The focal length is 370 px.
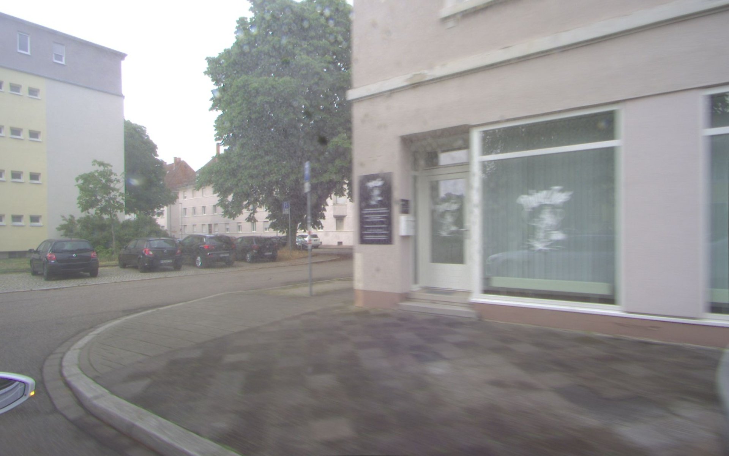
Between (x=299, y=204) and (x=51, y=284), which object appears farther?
(x=299, y=204)

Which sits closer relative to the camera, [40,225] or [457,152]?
[457,152]

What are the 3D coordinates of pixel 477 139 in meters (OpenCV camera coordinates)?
(1.78, -1.45, 5.88)

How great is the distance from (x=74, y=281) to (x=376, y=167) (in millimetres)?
12429

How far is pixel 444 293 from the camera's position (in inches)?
252

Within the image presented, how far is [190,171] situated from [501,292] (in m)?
84.2

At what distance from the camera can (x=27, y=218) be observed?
2496cm

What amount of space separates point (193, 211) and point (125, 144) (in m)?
39.4

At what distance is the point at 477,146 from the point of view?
5.90 metres

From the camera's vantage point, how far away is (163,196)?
35910 millimetres

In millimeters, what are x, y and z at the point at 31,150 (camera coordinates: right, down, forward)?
(-22479, -5462, 25129)

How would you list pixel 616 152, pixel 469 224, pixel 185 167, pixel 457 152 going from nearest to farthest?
1. pixel 616 152
2. pixel 469 224
3. pixel 457 152
4. pixel 185 167

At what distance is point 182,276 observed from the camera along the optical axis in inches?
547

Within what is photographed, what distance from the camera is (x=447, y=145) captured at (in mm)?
6929

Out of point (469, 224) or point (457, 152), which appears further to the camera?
point (457, 152)

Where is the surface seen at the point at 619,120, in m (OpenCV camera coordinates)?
(3.43, -1.48, 5.02)

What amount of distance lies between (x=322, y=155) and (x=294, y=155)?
11.7 ft

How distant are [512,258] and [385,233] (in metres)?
2.17

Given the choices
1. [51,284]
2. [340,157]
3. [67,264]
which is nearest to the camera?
[51,284]

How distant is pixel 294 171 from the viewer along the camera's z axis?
22.0 meters

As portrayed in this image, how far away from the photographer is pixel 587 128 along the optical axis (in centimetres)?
532

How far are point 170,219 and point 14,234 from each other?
171 feet

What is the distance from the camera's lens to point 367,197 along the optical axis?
695 cm
